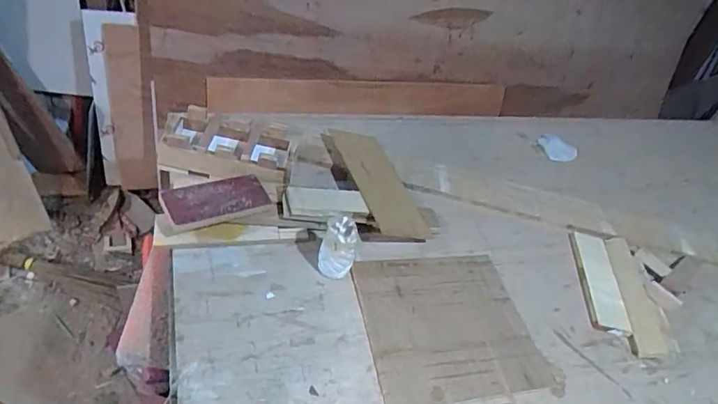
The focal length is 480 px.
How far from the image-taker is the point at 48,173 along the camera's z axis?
171.2 centimetres

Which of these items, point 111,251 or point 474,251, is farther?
point 111,251

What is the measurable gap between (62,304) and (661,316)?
5.246 ft

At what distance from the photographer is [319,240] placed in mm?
962

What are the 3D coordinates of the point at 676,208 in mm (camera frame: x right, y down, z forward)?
(894, 19, 1364)

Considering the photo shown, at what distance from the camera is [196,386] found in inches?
28.27

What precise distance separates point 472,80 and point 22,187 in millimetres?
1651

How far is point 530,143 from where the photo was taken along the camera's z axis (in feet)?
4.666

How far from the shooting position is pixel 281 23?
150.2 centimetres

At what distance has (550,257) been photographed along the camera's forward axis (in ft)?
3.532

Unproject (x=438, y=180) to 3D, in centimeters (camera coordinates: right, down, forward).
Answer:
(19.5, -5.4, 118.2)

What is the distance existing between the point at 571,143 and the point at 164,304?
120.3 cm

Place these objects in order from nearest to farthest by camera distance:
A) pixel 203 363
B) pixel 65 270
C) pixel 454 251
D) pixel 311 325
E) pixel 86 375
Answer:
pixel 203 363
pixel 311 325
pixel 454 251
pixel 86 375
pixel 65 270

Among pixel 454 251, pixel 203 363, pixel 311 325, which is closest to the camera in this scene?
pixel 203 363

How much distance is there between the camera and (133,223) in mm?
1692

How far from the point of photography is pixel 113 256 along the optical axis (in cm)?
162.1

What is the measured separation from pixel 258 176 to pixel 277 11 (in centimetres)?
72.0

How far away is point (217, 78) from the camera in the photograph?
4.909ft

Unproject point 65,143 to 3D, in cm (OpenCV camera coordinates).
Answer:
(-100.7, -20.2, 166.0)

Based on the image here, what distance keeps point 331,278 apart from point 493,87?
1430 mm

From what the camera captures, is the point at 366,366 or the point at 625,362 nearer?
the point at 366,366

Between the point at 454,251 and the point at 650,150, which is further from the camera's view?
the point at 650,150

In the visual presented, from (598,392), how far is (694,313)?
35.7 centimetres
